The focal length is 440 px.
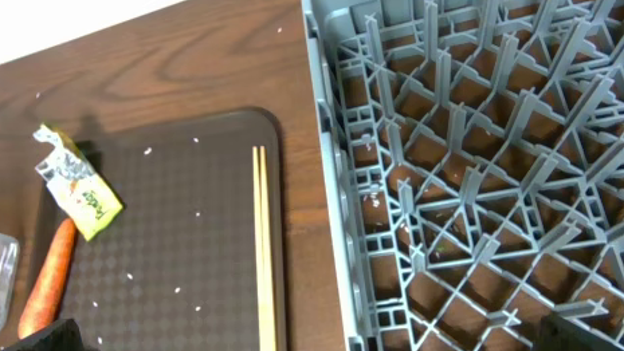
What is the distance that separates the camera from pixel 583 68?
403 millimetres

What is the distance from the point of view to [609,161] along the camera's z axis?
32.0 cm

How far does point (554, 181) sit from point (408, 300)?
0.164m

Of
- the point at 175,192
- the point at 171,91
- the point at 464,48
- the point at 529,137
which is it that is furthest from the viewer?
the point at 171,91

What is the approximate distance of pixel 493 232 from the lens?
381mm

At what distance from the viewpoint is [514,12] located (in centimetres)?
44.8

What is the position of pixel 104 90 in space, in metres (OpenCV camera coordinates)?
(-0.271, -0.111, 0.570)

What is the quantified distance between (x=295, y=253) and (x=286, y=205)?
0.052 metres

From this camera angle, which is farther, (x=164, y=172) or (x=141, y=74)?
(x=141, y=74)

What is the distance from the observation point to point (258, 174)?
46.3cm

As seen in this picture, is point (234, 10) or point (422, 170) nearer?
point (422, 170)

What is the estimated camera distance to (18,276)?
0.499 m

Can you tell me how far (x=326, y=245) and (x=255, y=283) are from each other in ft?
0.260

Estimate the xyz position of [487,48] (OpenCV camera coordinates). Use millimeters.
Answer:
(174, -125, 436)

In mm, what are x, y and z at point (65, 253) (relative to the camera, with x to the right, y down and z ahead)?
(-275, 88, 479)

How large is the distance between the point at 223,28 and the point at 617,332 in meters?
0.513

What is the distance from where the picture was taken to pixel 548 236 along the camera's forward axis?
334 millimetres

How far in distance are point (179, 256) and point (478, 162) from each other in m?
0.314

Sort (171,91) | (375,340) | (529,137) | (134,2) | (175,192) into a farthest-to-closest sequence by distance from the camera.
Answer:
(134,2) → (171,91) → (175,192) → (529,137) → (375,340)

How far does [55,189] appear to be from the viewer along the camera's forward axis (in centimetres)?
50.6

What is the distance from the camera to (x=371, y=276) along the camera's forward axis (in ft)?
1.289

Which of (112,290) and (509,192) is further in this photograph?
(112,290)

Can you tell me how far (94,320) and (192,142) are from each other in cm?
22.0
